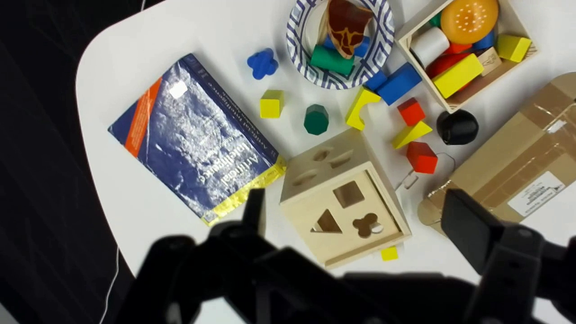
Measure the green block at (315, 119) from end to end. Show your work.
True size ≈ 4.9 cm
Opposite edges: (313, 134), (319, 104)
Size in pixels = √((319 − 313)² + (134 − 104)²) = 31 px
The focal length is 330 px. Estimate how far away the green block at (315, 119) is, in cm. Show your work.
Distance from the camera = focal length × true size / size in pixels = 330 × 4.9 / 31 = 52.2 cm
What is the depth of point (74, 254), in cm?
186.4
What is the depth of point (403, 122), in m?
0.549
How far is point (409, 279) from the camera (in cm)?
9.5
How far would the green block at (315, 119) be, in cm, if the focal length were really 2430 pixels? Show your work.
Distance from the camera = focal length × true size / size in pixels = 2430 × 4.9 / 31 = 384.1 cm
